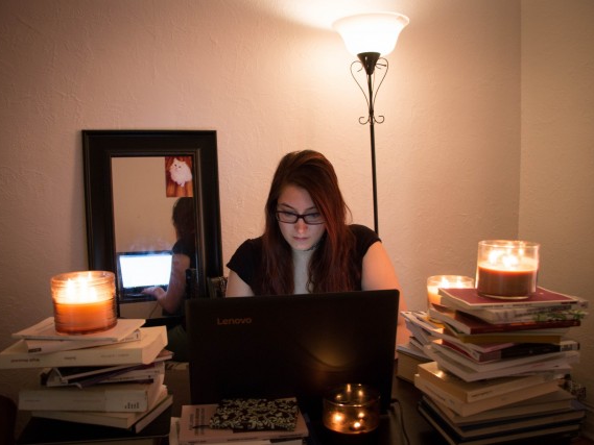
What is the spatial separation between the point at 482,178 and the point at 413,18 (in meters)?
0.91

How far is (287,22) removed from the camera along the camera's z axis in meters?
2.40

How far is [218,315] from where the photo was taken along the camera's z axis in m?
1.00

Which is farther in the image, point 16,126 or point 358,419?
point 16,126

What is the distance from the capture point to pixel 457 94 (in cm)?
267

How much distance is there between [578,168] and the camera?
238 cm

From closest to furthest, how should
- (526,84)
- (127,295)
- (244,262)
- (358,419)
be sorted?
(358,419), (244,262), (127,295), (526,84)

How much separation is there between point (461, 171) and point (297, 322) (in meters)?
1.96

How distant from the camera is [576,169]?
240 centimetres

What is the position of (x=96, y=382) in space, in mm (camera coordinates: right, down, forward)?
(-428, 343, 1086)

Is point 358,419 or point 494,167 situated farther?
point 494,167

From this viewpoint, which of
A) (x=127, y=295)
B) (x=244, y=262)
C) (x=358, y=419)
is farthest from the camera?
(x=127, y=295)

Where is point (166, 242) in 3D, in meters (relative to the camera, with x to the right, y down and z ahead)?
(-0.59, 0.09, 2.30)

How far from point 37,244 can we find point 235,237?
86 centimetres

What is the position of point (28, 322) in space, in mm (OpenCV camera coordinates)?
(-1173, 438, 2224)

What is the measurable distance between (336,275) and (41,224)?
4.39ft

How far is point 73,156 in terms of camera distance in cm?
222

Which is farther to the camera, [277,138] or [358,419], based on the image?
[277,138]

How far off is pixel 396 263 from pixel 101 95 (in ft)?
5.34

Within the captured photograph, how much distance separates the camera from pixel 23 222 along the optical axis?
86.3 inches

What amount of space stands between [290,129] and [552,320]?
1.67m

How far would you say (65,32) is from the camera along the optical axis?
7.10ft

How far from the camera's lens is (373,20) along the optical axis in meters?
2.11
